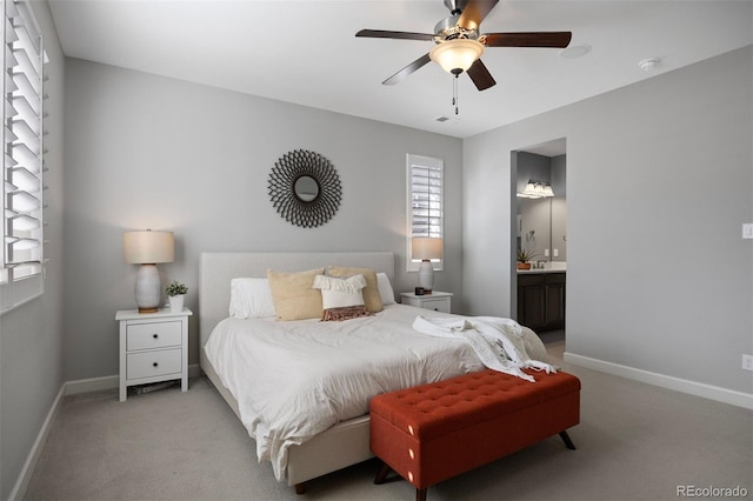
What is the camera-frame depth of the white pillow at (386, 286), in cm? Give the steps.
Edges: (381, 272), (389, 305)
True span parallel to the image plane ≈ 36.0 cm
Apparent span = sqrt((389 - 381)^2 + (305 - 272)^2) = 34 px
Focal length ≈ 410 px
Depth = focal length * true span / apparent span = 410 * 36.0 / 34 = 434.1 cm
